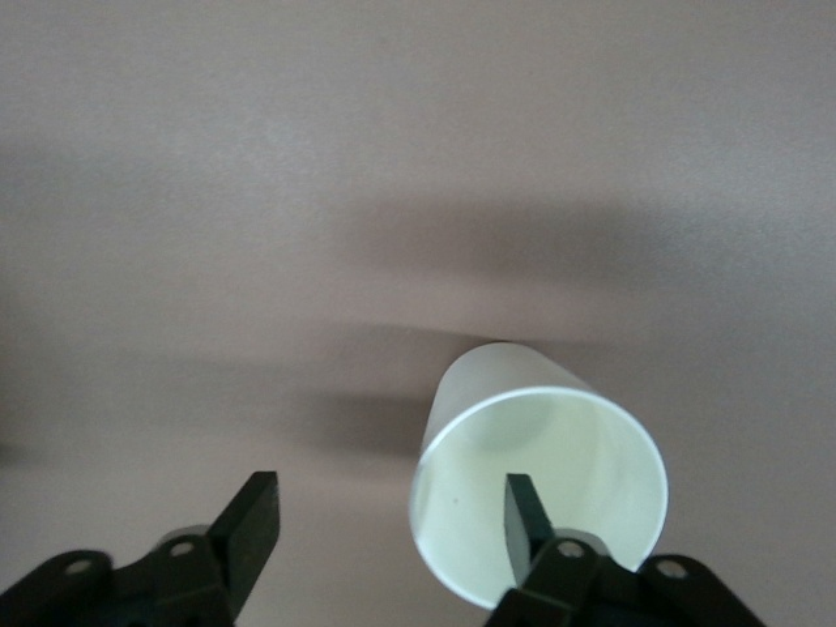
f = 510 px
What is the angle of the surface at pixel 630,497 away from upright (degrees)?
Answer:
6
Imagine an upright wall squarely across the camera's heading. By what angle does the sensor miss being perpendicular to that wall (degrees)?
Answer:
13
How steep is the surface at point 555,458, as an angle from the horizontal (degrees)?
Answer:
77
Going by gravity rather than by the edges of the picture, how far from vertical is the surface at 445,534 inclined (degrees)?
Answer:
3
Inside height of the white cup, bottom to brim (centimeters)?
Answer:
8.2
